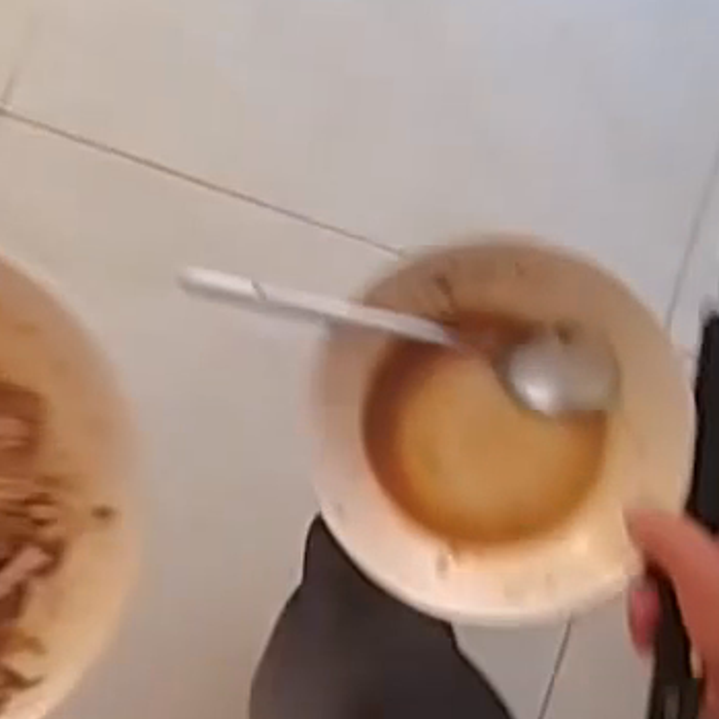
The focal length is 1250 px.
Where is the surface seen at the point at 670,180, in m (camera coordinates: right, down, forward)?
(0.389, -0.224, 1.595)

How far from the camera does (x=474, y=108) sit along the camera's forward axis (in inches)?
67.01

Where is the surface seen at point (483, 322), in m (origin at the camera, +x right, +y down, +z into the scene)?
(0.057, -0.017, 0.587)

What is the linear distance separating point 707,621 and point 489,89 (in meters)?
1.269

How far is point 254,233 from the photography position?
1.735 metres

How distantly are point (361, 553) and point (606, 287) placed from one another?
0.166 m

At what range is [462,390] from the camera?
1.930ft

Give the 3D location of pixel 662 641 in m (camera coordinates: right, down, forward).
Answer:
(0.129, 0.121, 0.537)

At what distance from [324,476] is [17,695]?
0.659 ft

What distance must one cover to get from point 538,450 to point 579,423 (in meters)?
0.023

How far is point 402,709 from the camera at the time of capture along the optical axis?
2.611ft

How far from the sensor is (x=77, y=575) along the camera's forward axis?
0.392 m

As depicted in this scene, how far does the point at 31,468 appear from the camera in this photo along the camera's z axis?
1.310 feet

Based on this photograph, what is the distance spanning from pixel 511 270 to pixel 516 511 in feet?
0.367

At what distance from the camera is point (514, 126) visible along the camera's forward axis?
1.679 metres

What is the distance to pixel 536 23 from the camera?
1.673 metres

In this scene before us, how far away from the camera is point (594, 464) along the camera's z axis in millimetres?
582
